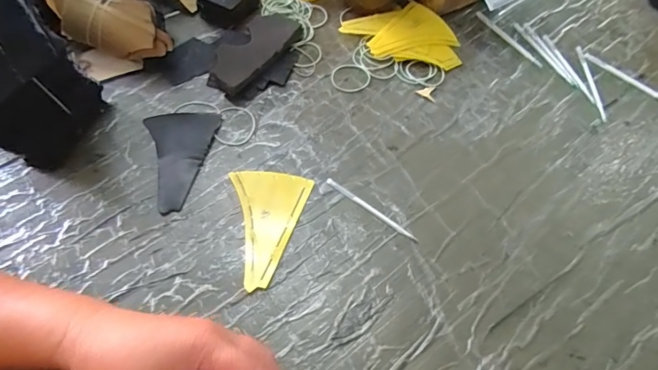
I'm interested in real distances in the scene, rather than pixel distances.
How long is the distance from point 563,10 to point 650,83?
0.145 meters

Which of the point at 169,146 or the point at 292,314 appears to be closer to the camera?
the point at 292,314

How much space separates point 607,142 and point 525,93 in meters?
0.102

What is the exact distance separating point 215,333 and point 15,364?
0.414 ft

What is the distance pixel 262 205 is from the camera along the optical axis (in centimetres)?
42.1

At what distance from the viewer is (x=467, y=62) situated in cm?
51.1

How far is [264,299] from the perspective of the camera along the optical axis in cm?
37.9

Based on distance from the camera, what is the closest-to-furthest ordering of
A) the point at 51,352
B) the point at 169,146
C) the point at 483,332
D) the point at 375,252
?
the point at 51,352 < the point at 483,332 < the point at 375,252 < the point at 169,146

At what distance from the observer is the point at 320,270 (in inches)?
15.49

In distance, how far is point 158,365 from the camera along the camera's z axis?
0.255 meters

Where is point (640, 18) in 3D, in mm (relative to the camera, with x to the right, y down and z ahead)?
(404, -215, 541)

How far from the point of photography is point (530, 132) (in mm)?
463

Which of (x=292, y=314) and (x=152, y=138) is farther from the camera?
(x=152, y=138)

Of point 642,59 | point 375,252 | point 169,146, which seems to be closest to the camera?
point 375,252

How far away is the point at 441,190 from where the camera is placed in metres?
0.432

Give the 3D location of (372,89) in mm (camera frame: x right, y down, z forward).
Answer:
(51, -113, 496)

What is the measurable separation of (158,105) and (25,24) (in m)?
0.155

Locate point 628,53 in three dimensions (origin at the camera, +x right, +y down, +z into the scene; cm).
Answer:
(36.8, -16.1, 51.3)

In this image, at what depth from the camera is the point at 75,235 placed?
15.98 inches

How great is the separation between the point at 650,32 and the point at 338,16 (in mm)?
396

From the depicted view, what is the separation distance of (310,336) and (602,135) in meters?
0.381

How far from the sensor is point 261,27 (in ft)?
1.698

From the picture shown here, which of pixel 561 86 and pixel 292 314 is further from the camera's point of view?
pixel 561 86
